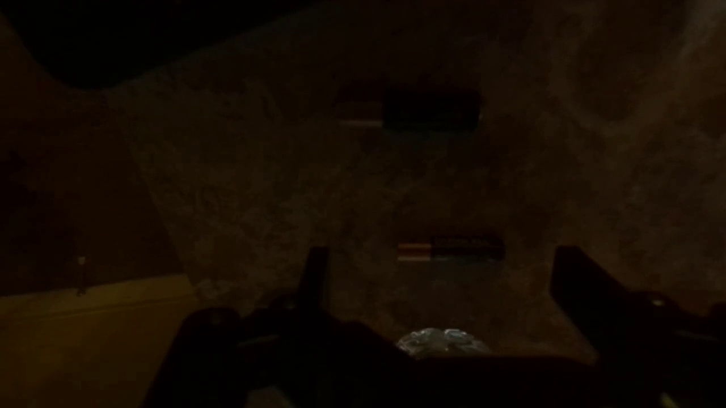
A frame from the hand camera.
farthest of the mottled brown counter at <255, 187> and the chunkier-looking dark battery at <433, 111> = The mottled brown counter.
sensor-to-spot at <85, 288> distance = 34.3 inches.
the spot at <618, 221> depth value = 6.4 inches.
